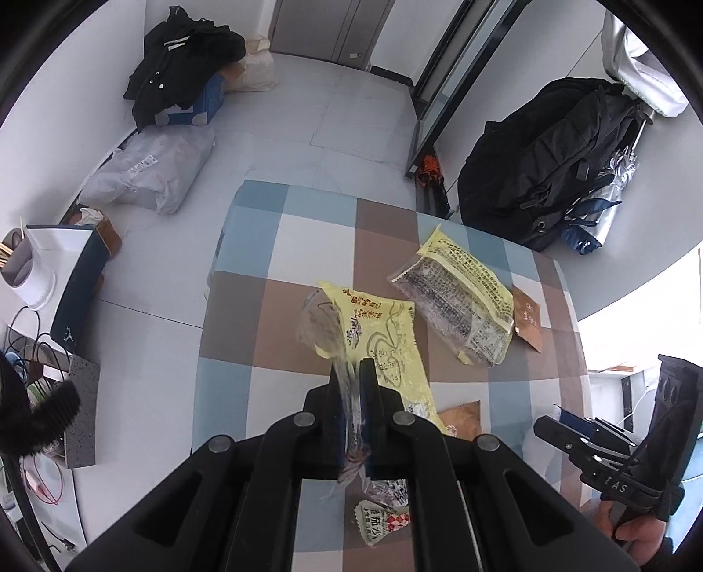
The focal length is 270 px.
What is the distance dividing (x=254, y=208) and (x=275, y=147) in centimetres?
84.8

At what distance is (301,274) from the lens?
0.196m

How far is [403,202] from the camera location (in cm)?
92.3

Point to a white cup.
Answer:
(26, 273)

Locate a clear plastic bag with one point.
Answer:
(149, 172)

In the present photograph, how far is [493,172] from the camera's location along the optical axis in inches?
17.10

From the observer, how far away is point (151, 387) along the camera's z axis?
45.9 centimetres

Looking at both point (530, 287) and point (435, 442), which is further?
point (530, 287)

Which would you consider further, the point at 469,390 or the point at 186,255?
the point at 186,255

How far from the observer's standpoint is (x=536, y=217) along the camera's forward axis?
0.361 meters

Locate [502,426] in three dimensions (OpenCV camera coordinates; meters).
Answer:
(0.136, 0.112, 0.196)

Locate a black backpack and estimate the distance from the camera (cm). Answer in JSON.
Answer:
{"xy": [548, 159], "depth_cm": 29.8}

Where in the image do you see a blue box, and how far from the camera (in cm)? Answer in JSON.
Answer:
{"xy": [208, 100], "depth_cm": 74.6}

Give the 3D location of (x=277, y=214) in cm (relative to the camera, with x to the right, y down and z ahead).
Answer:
(-6.1, -7.1, 21.1)

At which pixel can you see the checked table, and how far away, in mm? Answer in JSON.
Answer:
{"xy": [246, 281], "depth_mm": 180}

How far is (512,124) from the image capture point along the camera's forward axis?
1.355 feet

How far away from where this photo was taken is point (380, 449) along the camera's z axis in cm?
7.0

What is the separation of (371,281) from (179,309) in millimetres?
542

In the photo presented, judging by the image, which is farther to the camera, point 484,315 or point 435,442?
point 484,315

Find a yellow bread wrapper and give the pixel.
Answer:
(387, 334)

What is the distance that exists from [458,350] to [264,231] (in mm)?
183

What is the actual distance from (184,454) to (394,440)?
58.8 centimetres

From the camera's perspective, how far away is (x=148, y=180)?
0.519 m
